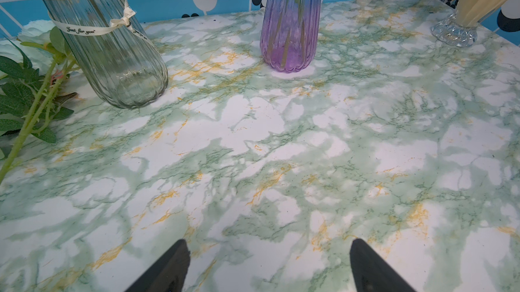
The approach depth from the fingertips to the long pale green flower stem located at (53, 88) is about 22cm.
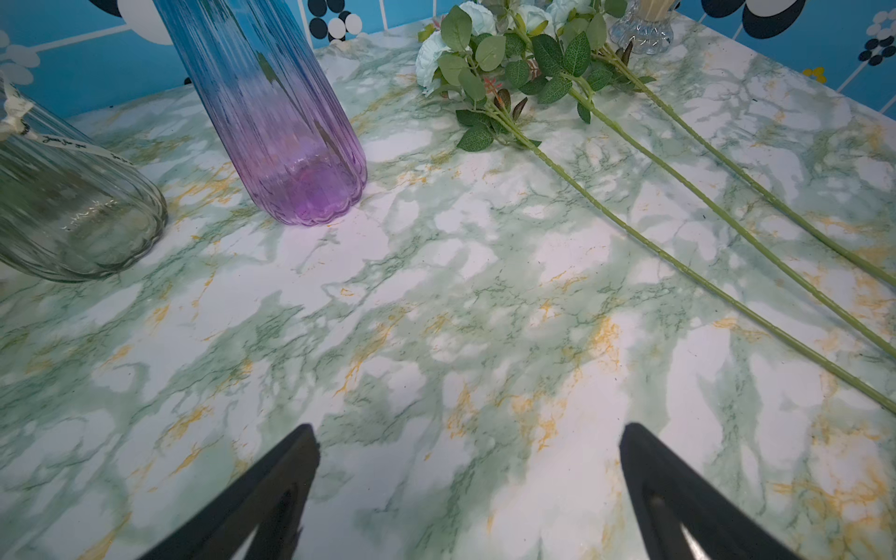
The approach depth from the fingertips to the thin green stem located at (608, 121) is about 31cm.
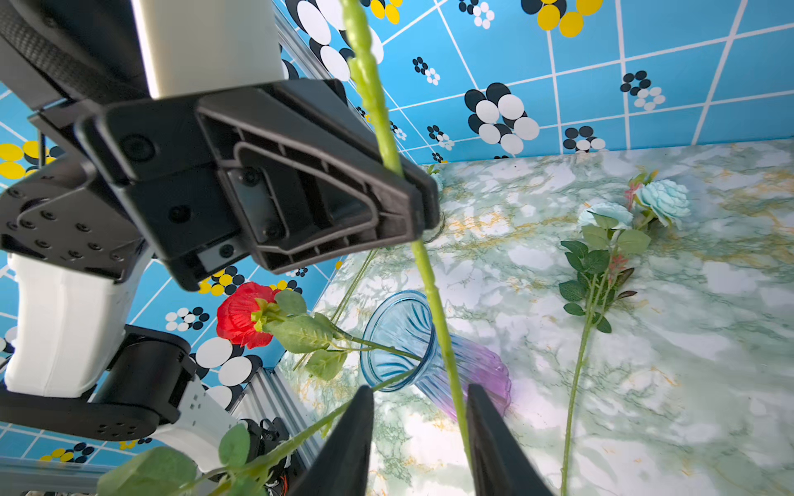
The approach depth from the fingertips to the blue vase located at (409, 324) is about 18cm.
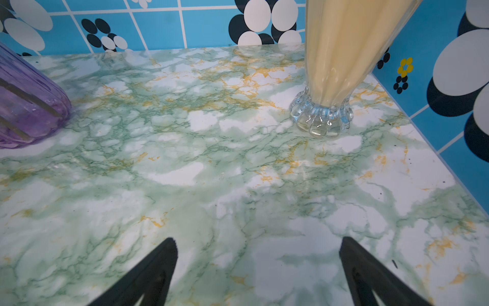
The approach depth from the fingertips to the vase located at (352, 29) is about 11cm.
